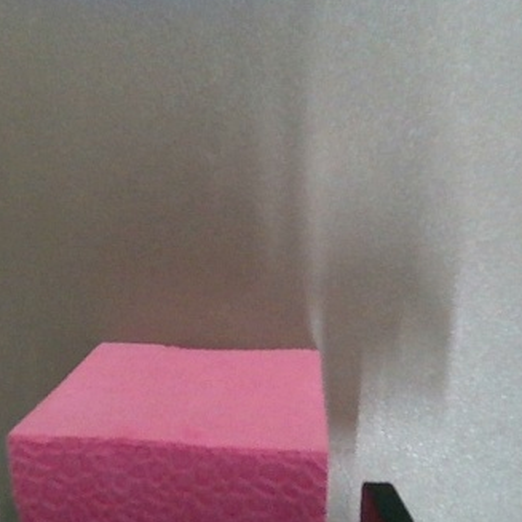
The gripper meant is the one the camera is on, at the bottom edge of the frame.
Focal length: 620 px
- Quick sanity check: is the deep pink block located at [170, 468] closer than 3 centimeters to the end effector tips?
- No.
